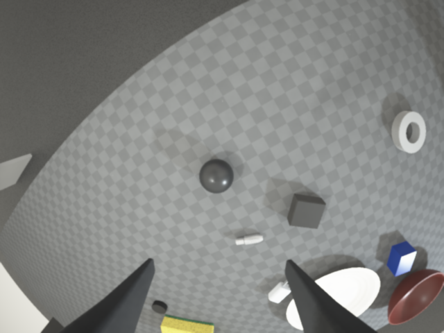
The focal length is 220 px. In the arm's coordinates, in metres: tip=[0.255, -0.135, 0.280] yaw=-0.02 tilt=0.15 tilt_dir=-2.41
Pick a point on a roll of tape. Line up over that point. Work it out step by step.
Roll of tape: at (416, 131)
Spot straight below the gripper: (236, 165)
Offset right in the picture ~ 0.272 m
Offset up in the picture ~ 0.066 m
Picture right, in the arm's axes = (cos(yaw), sin(yaw)) = (cos(-0.02), sin(-0.02)) = (1.000, -0.020)
Picture up, in the arm's axes = (-sin(yaw), cos(yaw)) = (0.020, 1.000)
Move = offset right * picture right + offset up * picture up = 0.272 * (1.000, -0.020) + 0.066 * (0.020, 1.000) = (0.273, 0.061) m
New position = tip + move = (0.255, -0.135) + (0.273, 0.061) = (0.528, -0.074) m
Distance to move = sqrt(0.273**2 + 0.061**2) = 0.280 m
Already lined up (within 0.02 m)? 0.280 >= 0.02, so no
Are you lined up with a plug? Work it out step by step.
Plug: at (249, 239)
Spot straight below the gripper: (236, 165)
Offset right in the picture ~ 0.022 m
Offset up in the picture ~ -0.106 m
Picture right, in the arm's axes = (cos(yaw), sin(yaw)) = (cos(-0.02), sin(-0.02)) = (1.000, -0.020)
Picture up, in the arm's axes = (-sin(yaw), cos(yaw)) = (0.020, 1.000)
Move = offset right * picture right + offset up * picture up = 0.022 * (1.000, -0.020) + (-0.106) * (0.020, 1.000) = (0.020, -0.106) m
New position = tip + move = (0.255, -0.135) + (0.020, -0.106) = (0.275, -0.241) m
Distance to move = sqrt(0.020**2 + (-0.106)**2) = 0.108 m
Lined up (within 0.02 m)? 0.108 >= 0.02, so no
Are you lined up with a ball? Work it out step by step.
Ball: at (216, 176)
Spot straight below the gripper: (236, 165)
Offset right in the picture ~ -0.021 m
Offset up in the picture ~ -0.002 m
Picture right, in the arm's axes = (cos(yaw), sin(yaw)) = (cos(-0.02), sin(-0.02)) = (1.000, -0.020)
Picture up, in the arm's axes = (-sin(yaw), cos(yaw)) = (0.020, 1.000)
Move = offset right * picture right + offset up * picture up = -0.021 * (1.000, -0.020) + (-0.002) * (0.020, 1.000) = (-0.021, -0.002) m
New position = tip + move = (0.255, -0.135) + (-0.021, -0.002) = (0.234, -0.137) m
Distance to move = sqrt((-0.021)**2 + (-0.002)**2) = 0.021 m
Lined up (within 0.02 m)? 0.021 >= 0.02, so no
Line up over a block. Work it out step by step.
Block: at (306, 210)
Spot straight below the gripper: (236, 165)
Offset right in the picture ~ 0.094 m
Offset up in the picture ~ -0.051 m
Picture right, in the arm's axes = (cos(yaw), sin(yaw)) = (cos(-0.02), sin(-0.02)) = (1.000, -0.020)
Picture up, in the arm's axes = (-sin(yaw), cos(yaw)) = (0.020, 1.000)
Move = offset right * picture right + offset up * picture up = 0.094 * (1.000, -0.020) + (-0.051) * (0.020, 1.000) = (0.093, -0.053) m
New position = tip + move = (0.255, -0.135) + (0.093, -0.053) = (0.348, -0.188) m
Distance to move = sqrt(0.093**2 + (-0.053)**2) = 0.107 m
Already lined up (within 0.02 m)? 0.107 >= 0.02, so no
